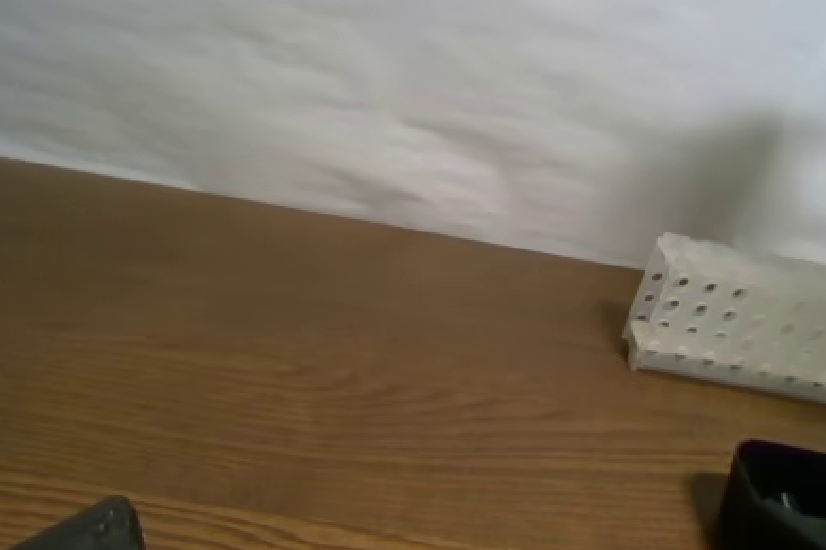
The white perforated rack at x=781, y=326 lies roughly 17.7 inches from the fingertips.
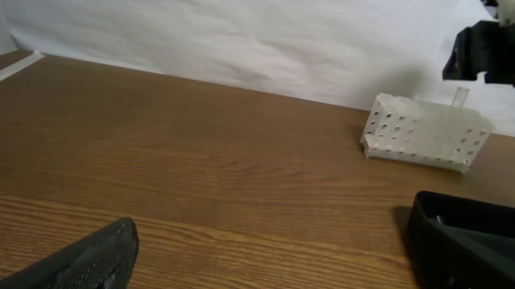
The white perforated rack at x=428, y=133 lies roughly 17.4 inches from the fingertips.
